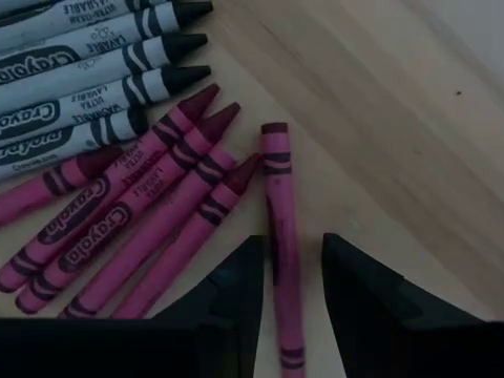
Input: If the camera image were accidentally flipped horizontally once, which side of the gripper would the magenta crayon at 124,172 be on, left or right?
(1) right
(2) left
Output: 1
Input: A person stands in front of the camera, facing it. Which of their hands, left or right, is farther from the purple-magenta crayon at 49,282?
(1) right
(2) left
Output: 2
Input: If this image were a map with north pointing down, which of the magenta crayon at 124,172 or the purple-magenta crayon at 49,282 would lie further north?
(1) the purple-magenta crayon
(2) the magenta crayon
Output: 1
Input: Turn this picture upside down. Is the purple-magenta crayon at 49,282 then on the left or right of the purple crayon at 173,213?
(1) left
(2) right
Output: 2
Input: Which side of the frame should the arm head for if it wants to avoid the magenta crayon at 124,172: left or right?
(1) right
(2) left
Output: 1
